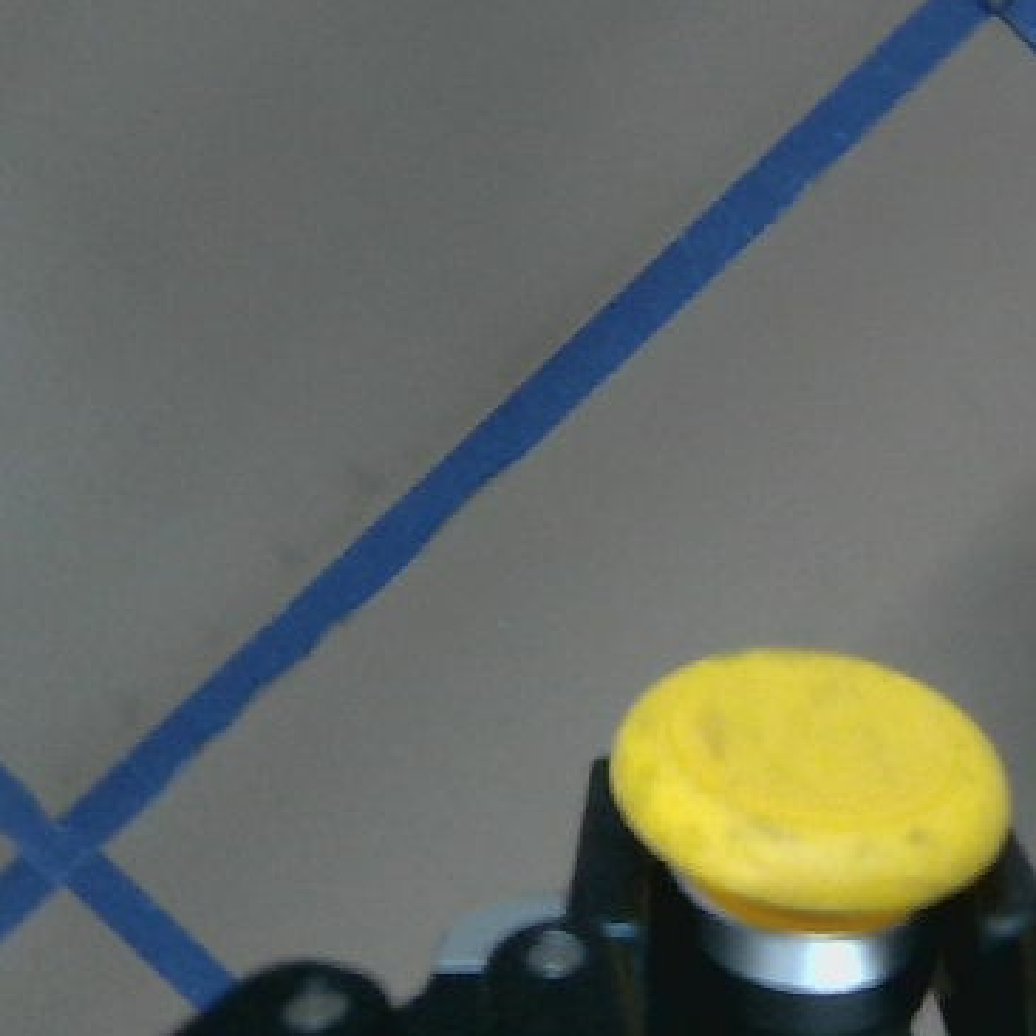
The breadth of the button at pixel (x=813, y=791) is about four centimetres.
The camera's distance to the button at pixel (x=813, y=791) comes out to twelve centimetres.
